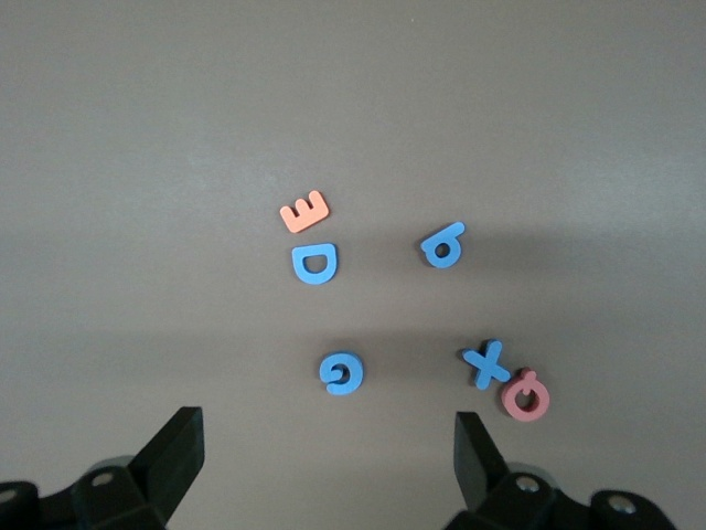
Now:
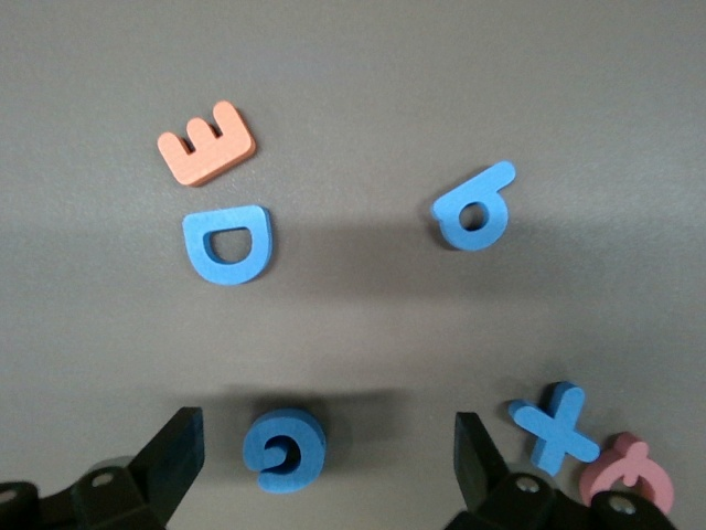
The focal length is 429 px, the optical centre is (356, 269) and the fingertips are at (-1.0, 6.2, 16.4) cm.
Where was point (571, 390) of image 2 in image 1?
[494, 342]
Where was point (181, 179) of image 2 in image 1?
[292, 230]
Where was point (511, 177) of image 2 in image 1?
[462, 230]
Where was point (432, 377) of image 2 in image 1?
[421, 334]
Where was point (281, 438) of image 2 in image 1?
[340, 365]
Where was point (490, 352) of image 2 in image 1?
[452, 322]
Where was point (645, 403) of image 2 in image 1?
[537, 351]
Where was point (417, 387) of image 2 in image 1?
[413, 339]
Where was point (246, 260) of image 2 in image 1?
[324, 271]
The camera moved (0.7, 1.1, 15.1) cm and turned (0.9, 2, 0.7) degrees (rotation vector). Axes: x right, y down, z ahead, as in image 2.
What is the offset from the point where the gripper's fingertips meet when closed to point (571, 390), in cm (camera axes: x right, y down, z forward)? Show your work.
In image 1: (494, 342)
Lens distortion: small
Corrected for the turn = (494, 342) rotated by (-0.9, -2, -0.7) degrees = (479, 347)
Parallax in x = 479 - 571 = -92 px
Pixels from centre = 479 - 356 = 123 px
Depth = (focal length * move right - pixels from centre * move ahead) / parallax = (429 * 0.7 - 123 * 15.1) / (-92) = (300.3 - 1857.3) / (-92) = -1557 / (-92) = 16.9 cm
Right of the camera = (x - centre x) * depth / focal length = (571 - 356) * 16.9 / 429 = 8.5 cm
Down from the camera = (y - centre y) * depth / focal length = (390 - 269) * 16.9 / 429 = 4.8 cm
Offset = (right, down, depth) - fingertips = (8.5, 4.8, 16.9) - (-1.0, 6.2, 16.4) = (9.5, -1.4, 0.5) cm
Would the fingertips close on that exact spot? no
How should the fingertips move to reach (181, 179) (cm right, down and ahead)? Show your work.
In image 1: (292, 230)
Lens distortion: small
Corrected for the turn = (292, 230) rotated by (-0.9, -2, -0.7) degrees = (276, 237)
Parallax in x = 276 - 181 = 95 px
Pixels from centre = 276 - 356 = -80 px
Depth = (focal length * move right - pixels from centre * move ahead) / parallax = (429 * 0.7 - (-80) * 15.1) / 95 = (300.3 - (-1208)) / 95 = 1508.3 / 95 = 15.9 cm
Right of the camera = (x - centre x) * depth / focal length = (181 - 356) * 15.9 / 429 = -6.5 cm
Down from the camera = (y - centre y) * depth / focal length = (179 - 269) * 15.9 / 429 = -3.3 cm
Offset = (right, down, depth) - fingertips = (-6.5, -3.3, 15.9) - (-1.0, 6.2, 16.4) = (-5.5, -9.5, -0.5) cm
Would the fingertips close on that exact spot? no
